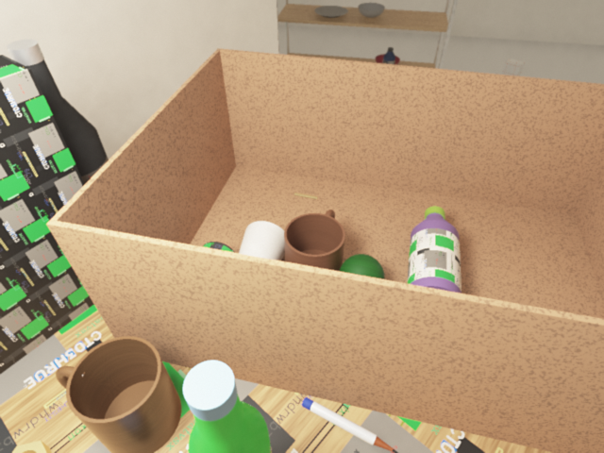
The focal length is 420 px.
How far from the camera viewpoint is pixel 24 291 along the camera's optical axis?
0.47 metres

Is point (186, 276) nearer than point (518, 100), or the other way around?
point (186, 276)

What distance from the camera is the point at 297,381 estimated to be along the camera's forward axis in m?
0.46

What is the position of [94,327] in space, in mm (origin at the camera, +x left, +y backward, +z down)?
(269, -543, 131)

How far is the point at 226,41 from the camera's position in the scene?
104.2 cm

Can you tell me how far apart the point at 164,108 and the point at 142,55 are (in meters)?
0.48

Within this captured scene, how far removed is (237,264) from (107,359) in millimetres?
205

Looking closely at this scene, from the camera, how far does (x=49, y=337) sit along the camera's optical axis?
20.91 inches

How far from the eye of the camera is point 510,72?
239.8 centimetres

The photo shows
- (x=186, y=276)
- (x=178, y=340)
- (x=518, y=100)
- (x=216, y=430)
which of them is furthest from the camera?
(x=518, y=100)

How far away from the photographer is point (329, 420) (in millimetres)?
451

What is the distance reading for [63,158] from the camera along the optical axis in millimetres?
446

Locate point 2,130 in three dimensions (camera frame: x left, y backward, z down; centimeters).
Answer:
(27.8, -38.8, -8.9)

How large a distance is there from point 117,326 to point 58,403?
4.36 inches

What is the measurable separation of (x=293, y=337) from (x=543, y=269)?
41.5cm

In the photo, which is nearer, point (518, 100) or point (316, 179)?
point (518, 100)

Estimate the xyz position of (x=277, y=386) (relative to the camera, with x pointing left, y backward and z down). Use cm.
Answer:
(2.8, -48.0, 18.3)

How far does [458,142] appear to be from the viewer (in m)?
0.65

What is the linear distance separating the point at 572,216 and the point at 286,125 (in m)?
0.49

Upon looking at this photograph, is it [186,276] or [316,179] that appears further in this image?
[316,179]

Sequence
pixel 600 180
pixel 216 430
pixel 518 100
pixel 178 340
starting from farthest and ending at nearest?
pixel 600 180, pixel 518 100, pixel 178 340, pixel 216 430

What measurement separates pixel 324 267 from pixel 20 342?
377 millimetres

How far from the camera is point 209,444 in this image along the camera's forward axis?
276 mm
